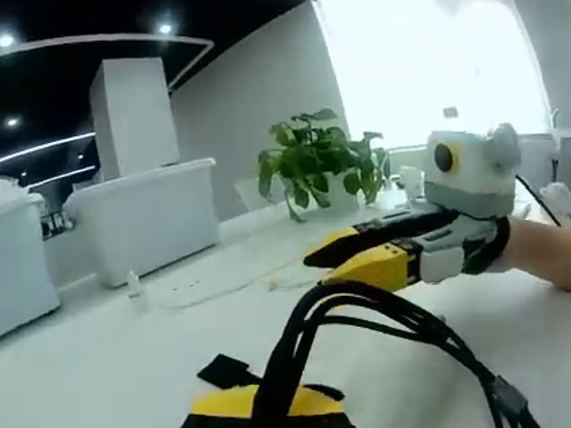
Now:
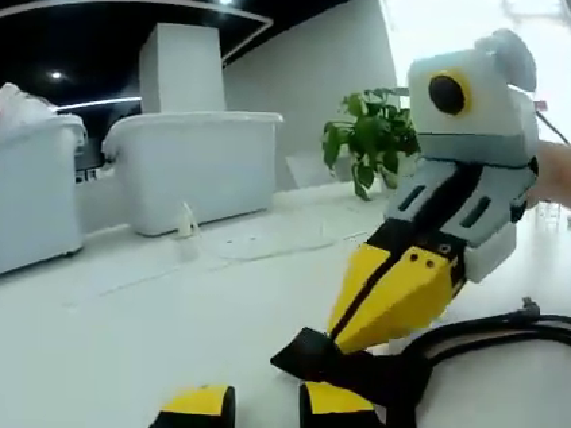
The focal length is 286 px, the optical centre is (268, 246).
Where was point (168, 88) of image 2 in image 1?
[119, 122]
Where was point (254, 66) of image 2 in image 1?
[199, 90]
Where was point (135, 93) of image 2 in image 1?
[89, 129]
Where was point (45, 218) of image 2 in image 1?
[26, 285]
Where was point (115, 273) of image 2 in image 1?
[91, 328]
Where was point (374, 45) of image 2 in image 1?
[312, 53]
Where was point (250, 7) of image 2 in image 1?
[190, 32]
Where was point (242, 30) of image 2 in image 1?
[184, 55]
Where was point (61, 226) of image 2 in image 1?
[38, 288]
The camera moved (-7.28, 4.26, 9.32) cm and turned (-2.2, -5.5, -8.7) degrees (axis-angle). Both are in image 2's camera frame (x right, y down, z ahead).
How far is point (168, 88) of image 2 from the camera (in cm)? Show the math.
In image 1: (119, 122)
Lens distortion: too large to triangulate
Depth ≈ 245.0 cm
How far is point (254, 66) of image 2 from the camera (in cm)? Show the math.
In image 1: (199, 90)
Lens distortion: too large to triangulate
Depth ≈ 346.8 cm
